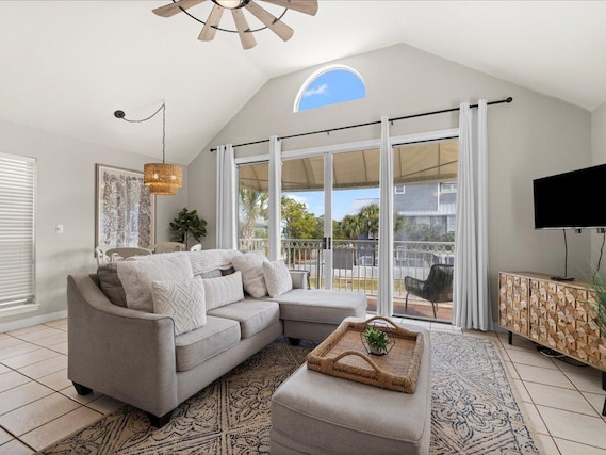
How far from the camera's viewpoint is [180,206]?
5574mm

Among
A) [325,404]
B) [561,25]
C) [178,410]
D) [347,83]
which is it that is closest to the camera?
[325,404]

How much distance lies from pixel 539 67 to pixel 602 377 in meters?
2.70

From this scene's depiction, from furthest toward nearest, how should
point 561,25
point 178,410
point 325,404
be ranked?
point 561,25
point 178,410
point 325,404

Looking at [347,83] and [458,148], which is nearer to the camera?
[458,148]

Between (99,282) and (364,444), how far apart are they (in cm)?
202

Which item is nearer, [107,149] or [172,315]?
[172,315]

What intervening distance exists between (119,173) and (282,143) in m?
2.49

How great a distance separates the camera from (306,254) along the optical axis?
466 cm

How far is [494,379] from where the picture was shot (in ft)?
7.67

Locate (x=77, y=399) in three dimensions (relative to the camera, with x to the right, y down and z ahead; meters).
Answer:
(-1.52, 1.16, 2.05)

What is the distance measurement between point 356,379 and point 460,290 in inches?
101

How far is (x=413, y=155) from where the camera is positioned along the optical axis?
395cm

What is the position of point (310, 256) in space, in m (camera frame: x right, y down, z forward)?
(0.11, 0.44, 4.62)

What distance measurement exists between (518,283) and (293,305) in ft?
7.11

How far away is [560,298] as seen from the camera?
2.50 m

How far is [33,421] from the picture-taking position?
1.81 m

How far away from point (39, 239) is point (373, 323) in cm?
402

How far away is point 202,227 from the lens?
535 cm

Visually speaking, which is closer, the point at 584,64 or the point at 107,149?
the point at 584,64

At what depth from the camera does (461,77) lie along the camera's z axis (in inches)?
142

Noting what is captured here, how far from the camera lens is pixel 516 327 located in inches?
116

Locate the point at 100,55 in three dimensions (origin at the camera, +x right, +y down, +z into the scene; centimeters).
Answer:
(-221, -187, 331)
